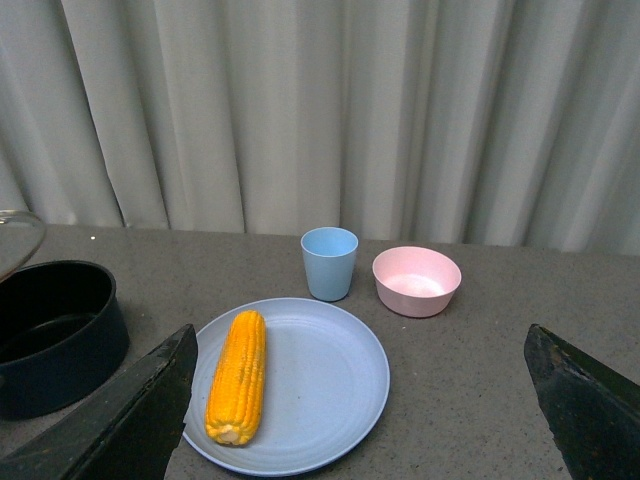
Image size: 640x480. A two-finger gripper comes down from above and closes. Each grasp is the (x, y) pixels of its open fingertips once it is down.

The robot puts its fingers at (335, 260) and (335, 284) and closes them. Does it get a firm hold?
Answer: Yes

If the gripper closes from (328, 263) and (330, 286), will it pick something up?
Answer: Yes

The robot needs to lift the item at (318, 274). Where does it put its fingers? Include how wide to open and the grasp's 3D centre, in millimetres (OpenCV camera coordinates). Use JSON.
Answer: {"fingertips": [[296, 271], [362, 271]], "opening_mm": 89, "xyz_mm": [12, 35, 535]}

